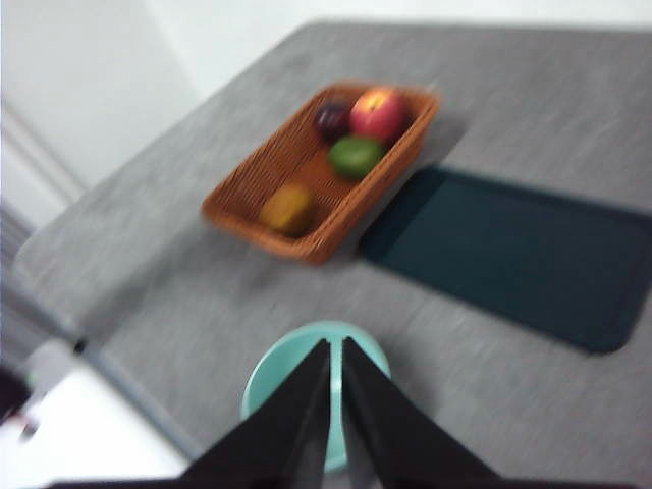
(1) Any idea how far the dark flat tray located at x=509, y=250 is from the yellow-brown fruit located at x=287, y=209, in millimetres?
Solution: 239 mm
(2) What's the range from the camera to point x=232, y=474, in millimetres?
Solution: 67 mm
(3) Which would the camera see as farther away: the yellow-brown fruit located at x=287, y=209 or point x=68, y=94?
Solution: Point x=68, y=94
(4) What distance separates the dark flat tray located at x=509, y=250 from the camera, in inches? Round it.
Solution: 18 in
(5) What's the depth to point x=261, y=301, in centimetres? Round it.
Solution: 51 cm
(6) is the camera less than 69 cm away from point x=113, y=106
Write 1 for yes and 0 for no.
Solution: 0
